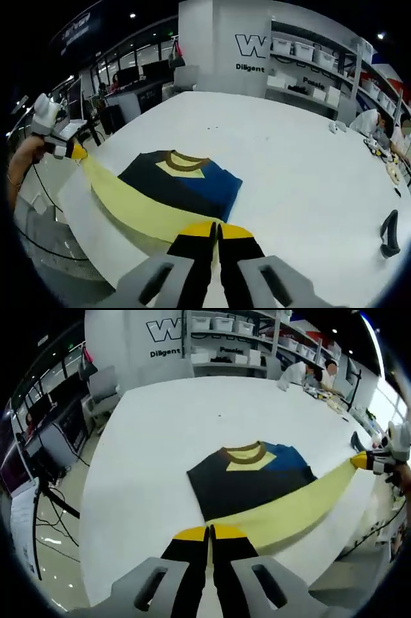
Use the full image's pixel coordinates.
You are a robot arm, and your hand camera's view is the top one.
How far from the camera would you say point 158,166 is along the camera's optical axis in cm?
37.0

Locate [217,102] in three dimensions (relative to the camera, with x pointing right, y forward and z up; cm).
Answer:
(3.3, 78.4, 35.5)

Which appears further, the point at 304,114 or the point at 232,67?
the point at 232,67

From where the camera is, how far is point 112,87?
76.75 inches

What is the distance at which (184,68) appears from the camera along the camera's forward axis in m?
1.89

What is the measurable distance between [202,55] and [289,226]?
2568 mm

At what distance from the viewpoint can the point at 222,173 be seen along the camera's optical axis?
1.128 ft

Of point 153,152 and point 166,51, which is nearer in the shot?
point 153,152

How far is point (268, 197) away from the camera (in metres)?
0.29

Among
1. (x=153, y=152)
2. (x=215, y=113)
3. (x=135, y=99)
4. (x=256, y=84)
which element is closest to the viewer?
(x=153, y=152)

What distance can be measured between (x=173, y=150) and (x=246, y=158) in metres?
0.23

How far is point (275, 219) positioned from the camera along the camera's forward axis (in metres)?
0.25

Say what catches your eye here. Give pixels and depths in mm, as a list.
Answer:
- shirt (183, 183): 325 mm

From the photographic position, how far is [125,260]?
0.572 feet

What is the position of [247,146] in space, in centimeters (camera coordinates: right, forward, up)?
(11.7, 44.1, 4.6)

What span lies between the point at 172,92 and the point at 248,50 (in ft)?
5.16

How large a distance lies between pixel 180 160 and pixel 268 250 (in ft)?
1.07

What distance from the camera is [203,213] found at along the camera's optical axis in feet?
0.87
